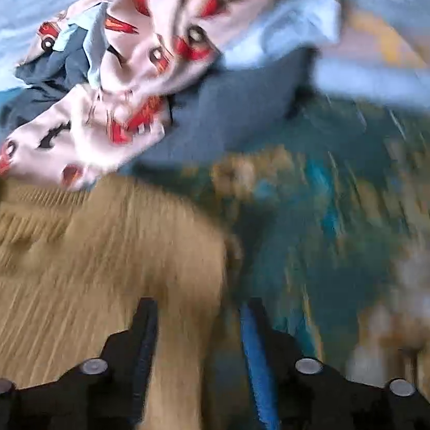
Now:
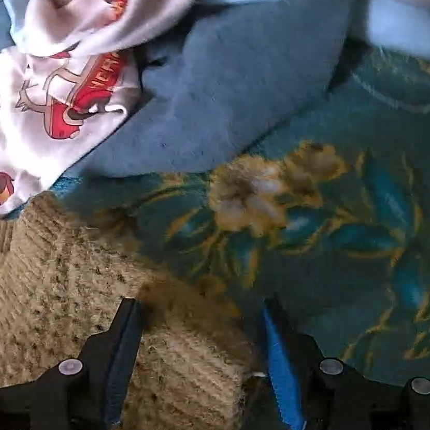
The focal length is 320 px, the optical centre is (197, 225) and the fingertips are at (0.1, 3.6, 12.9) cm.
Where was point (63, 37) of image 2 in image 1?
[127, 82]
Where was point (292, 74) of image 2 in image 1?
[261, 113]
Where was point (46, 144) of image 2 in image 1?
[108, 147]
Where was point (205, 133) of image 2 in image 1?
[210, 146]
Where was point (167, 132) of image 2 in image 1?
[187, 146]
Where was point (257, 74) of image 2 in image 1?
[242, 115]
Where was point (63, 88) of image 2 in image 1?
[123, 114]
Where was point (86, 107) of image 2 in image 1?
[136, 127]
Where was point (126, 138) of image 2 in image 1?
[162, 148]
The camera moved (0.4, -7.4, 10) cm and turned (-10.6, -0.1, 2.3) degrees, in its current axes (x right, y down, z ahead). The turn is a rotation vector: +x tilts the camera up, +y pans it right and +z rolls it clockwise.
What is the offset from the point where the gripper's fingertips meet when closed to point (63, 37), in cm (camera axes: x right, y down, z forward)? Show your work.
Same point in image 1: (127, 82)
Lens distortion: too large to triangulate
Depth by eye ≈ 15.1 cm
Right of the camera ≈ -7.8 cm
Down from the camera ≈ -11.0 cm
From the fingertips = (right, down, depth) - fingertips = (-7.8, -11.0, 15.1) - (0.1, 3.6, 12.9) = (-7.9, -14.6, 2.2) cm
Between the fingers? no
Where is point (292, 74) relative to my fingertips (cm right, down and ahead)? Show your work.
Same point in image 1: (261, 113)
Lens distortion: too large to triangulate
Depth by eye ≈ 14.8 cm
Right of the camera ≈ 4.9 cm
Down from the camera ≈ -7.8 cm
From the fingertips = (right, down, depth) - fingertips = (4.9, -7.8, 14.8) - (0.1, 3.6, 12.9) = (4.8, -11.4, 1.9) cm
Between the fingers? no
